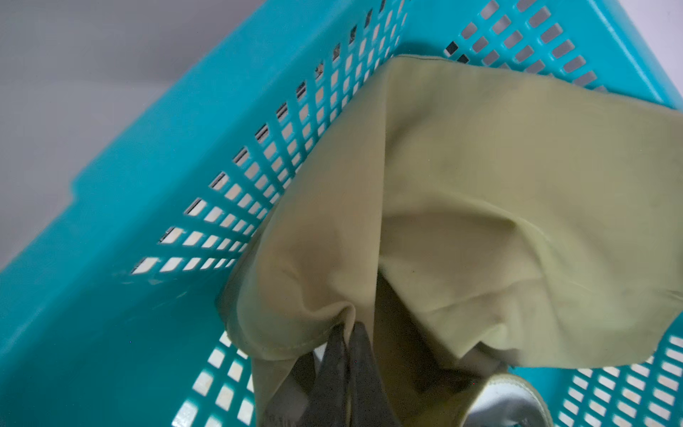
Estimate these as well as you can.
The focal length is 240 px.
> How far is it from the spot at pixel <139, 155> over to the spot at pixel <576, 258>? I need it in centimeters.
21.4 centimetres
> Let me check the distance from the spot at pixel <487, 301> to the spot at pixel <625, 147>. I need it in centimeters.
10.7 centimetres
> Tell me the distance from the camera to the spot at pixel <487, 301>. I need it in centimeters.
12.6 centimetres
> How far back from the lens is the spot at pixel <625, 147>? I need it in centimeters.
12.7 centimetres
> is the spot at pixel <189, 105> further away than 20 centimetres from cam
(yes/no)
no
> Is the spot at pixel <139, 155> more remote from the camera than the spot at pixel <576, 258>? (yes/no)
no
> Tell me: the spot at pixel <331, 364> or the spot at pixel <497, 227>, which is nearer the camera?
the spot at pixel <331, 364>
